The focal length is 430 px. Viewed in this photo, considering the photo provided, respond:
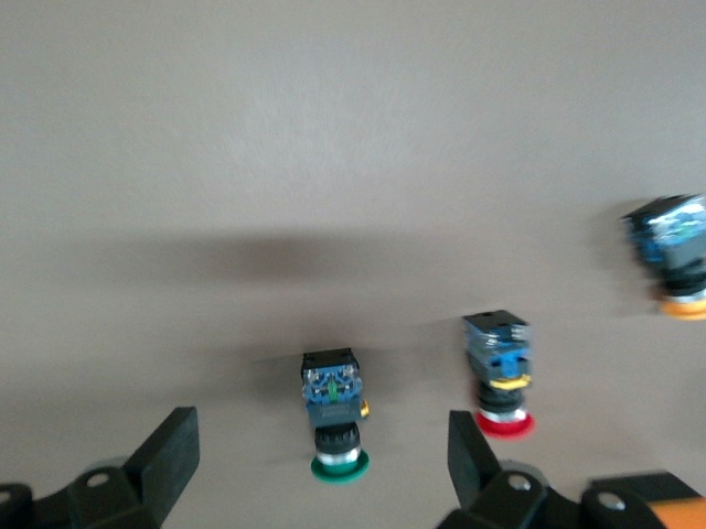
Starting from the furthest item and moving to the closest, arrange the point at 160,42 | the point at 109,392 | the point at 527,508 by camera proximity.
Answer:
the point at 109,392, the point at 160,42, the point at 527,508

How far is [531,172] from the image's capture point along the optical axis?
279mm

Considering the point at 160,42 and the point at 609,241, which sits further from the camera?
the point at 609,241

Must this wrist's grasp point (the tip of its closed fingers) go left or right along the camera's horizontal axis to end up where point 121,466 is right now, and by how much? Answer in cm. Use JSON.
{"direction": "left", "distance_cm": 5.2}

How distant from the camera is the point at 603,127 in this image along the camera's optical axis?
27.9 cm

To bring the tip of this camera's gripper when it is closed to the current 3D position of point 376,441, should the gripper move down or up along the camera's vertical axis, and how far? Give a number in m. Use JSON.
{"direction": "down", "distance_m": 0.064}

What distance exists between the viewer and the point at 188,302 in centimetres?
26.7

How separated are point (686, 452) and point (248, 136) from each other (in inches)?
15.90

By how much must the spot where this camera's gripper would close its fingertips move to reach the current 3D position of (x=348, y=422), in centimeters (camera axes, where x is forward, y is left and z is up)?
(10.5, -0.6, -3.9)

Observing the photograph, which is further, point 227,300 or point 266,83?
point 227,300

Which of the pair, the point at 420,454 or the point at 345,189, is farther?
the point at 420,454

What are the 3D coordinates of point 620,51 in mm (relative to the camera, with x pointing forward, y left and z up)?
(271, -170, 138)

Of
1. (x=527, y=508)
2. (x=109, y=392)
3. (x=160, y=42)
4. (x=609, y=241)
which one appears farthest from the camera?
(x=609, y=241)

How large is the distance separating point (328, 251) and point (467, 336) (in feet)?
0.367

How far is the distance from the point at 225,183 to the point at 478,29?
0.180 metres

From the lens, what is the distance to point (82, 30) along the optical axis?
233 mm

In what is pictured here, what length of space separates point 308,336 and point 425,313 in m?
0.079

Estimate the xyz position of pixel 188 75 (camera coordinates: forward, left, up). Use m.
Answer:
(0.244, 0.096, 0.110)

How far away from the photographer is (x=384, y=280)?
0.919ft

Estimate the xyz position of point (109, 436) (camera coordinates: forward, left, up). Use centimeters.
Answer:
(27.6, 16.1, -11.2)

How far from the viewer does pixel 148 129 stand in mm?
246

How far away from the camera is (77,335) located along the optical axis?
0.262 m

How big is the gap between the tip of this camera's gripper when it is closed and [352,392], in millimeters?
100

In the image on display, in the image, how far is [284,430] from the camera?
291 millimetres

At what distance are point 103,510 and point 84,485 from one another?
1.1cm

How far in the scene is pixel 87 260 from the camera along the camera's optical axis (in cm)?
25.5

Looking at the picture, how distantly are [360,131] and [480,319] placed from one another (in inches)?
5.66
